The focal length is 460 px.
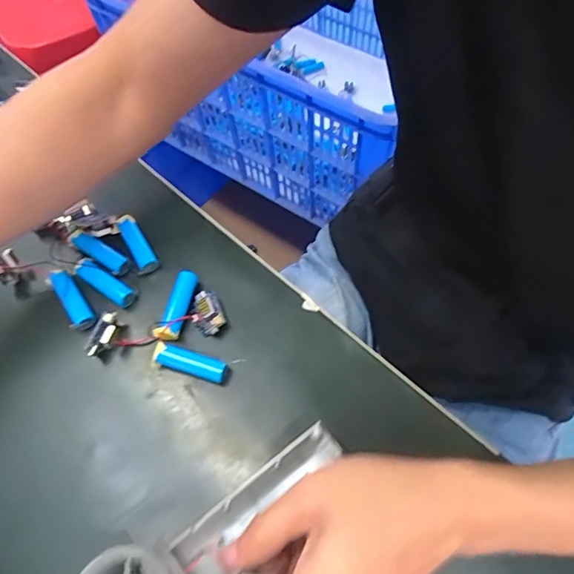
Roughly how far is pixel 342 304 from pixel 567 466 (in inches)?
11.50

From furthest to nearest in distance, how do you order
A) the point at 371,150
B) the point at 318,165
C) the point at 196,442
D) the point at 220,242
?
1. the point at 318,165
2. the point at 371,150
3. the point at 220,242
4. the point at 196,442

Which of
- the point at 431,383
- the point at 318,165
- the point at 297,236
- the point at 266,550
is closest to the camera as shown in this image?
the point at 266,550

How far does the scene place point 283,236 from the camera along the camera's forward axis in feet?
3.83

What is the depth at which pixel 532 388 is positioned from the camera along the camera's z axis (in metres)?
0.43

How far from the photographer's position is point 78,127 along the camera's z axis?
0.948 feet

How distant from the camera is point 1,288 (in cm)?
37.1

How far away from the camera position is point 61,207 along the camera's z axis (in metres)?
0.32

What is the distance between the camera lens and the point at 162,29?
0.899ft

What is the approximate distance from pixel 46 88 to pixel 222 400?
8.83 inches

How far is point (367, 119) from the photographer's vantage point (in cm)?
56.7

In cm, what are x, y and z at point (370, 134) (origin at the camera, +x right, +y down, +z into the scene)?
(10.6, -19.4, 59.0)

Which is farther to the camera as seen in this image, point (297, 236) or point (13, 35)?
point (297, 236)

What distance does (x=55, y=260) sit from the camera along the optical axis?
0.37m

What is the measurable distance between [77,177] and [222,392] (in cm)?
17.5

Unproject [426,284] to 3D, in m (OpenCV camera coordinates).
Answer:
(0.131, -0.002, 0.432)

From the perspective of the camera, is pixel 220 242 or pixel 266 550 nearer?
pixel 266 550

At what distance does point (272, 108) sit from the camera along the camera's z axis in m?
0.66

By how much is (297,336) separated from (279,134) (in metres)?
0.45

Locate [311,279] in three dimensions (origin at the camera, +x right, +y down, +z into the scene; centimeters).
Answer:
(2.9, -0.8, 53.6)

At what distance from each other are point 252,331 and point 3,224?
0.588ft

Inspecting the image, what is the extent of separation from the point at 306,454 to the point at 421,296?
22.4 centimetres

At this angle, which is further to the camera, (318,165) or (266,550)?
(318,165)
